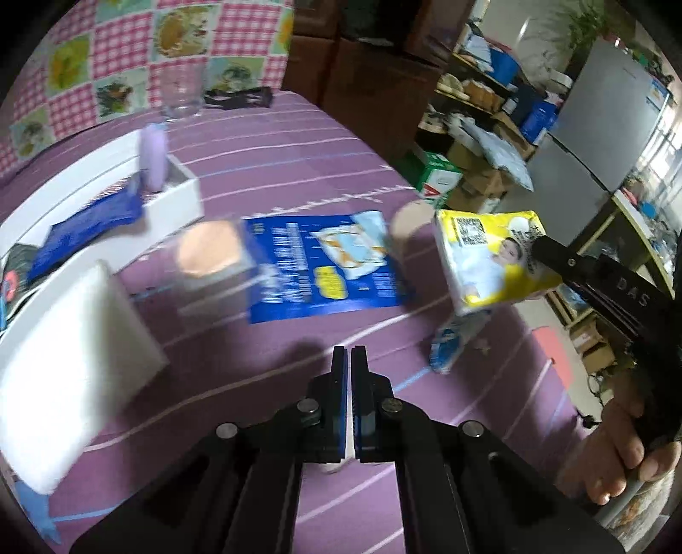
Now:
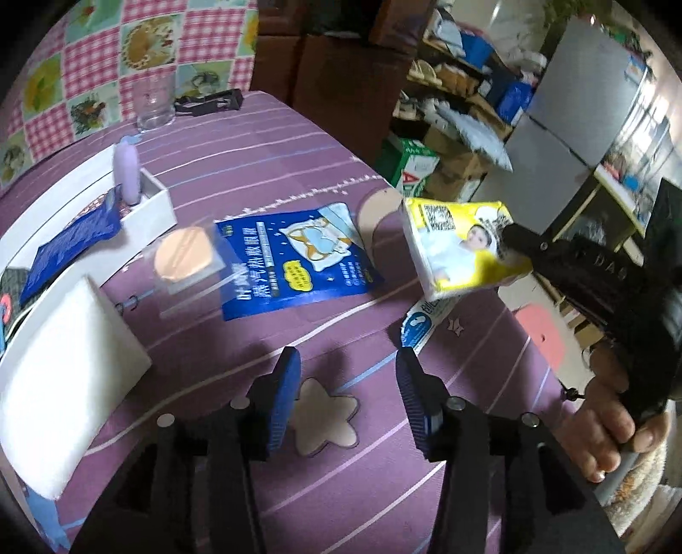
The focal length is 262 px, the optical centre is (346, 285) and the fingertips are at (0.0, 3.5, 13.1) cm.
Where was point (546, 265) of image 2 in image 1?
[575, 281]
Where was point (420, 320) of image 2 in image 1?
[450, 337]
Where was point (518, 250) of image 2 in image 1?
[548, 264]
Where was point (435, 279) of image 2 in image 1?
[465, 295]
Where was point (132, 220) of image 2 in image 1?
[155, 207]
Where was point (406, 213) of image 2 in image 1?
[439, 225]
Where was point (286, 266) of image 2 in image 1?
[318, 271]
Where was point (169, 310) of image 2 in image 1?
[190, 307]
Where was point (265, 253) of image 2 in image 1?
[298, 255]
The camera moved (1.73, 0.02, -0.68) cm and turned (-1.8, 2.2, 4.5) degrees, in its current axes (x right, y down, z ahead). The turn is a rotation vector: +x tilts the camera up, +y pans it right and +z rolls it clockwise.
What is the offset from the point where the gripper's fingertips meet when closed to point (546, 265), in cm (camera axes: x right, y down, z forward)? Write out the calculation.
Match in image 1: (575, 281)
Lens distortion: too large to triangulate
Estimated depth ≈ 13.5 cm
Right of the camera ≈ 13.1 cm
Down from the camera ≈ -1.4 cm
From the fingertips = (right, down, depth) − fingertips = (13.1, -1.4, 13.5) − (0.0, 3.5, 13.1) = (13.1, -4.9, 0.4) cm
Would closing now pinch that exact spot? no
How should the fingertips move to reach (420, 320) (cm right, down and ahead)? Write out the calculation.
Match in image 1: (450, 337)
Lens distortion: too large to triangulate
Estimated depth ≈ 19.6 cm
Right of the camera ≈ 5.7 cm
Down from the camera ≈ 2.7 cm
From the fingertips = (right, down, depth) − fingertips = (5.7, 2.7, 19.6) − (0.0, 3.5, 13.1) = (5.7, -0.8, 6.5) cm
Would closing now pinch that exact spot? no
